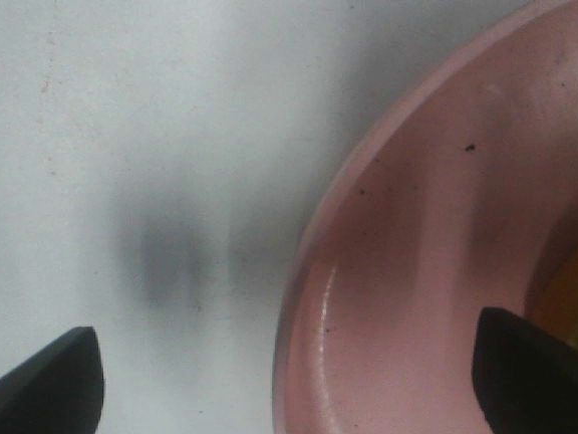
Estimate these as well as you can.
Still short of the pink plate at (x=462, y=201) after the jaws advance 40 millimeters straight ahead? no
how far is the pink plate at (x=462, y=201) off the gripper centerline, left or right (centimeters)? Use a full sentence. For the fingers to line up with the pink plate at (x=462, y=201), the hand should shift 5.0 centimeters to the right.
